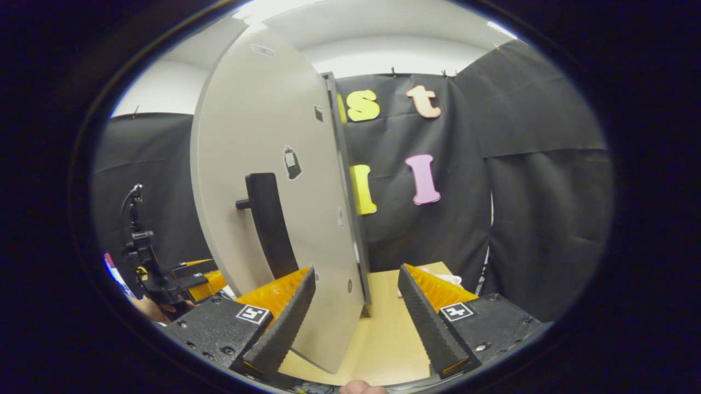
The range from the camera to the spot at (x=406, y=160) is 75.5 centimetres.
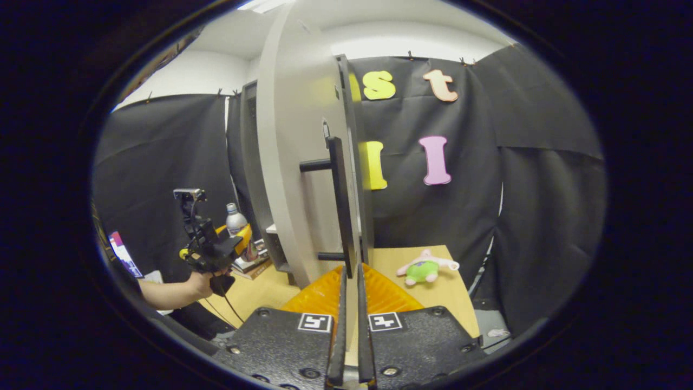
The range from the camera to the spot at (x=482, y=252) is 71.3 centimetres.
